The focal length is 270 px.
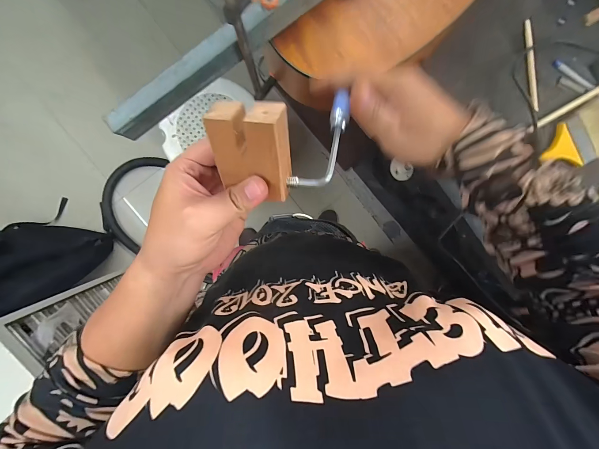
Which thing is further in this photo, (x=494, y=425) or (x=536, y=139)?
(x=536, y=139)

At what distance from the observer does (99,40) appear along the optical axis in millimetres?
1171

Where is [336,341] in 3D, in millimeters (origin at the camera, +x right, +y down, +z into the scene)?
(27, 85, 199)

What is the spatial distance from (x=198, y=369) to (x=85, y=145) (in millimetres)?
1398

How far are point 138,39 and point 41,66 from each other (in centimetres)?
40.5

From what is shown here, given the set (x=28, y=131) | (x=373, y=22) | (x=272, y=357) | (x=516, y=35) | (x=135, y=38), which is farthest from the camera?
(x=135, y=38)

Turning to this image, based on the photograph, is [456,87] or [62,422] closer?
[62,422]

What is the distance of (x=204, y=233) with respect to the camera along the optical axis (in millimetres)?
196

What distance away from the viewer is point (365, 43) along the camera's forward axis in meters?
0.409

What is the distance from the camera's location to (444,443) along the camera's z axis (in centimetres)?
12.8

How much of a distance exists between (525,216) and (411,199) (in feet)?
2.467

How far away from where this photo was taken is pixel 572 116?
550 millimetres

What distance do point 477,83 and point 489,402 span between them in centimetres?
59.6

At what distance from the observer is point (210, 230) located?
0.649 feet

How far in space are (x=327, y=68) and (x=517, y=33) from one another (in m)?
0.426

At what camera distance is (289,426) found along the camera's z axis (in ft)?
0.457

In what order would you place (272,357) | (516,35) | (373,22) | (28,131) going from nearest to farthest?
(272,357) → (373,22) → (516,35) → (28,131)

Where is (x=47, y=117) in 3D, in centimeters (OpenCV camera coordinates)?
(-102.3, -43.4, 111.1)

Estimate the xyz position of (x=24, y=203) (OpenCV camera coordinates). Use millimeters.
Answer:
(-1125, -84, 1118)

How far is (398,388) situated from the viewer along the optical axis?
154 millimetres

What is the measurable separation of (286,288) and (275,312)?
0.035 meters

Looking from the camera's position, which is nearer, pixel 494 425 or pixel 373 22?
pixel 494 425

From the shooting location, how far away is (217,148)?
0.624ft
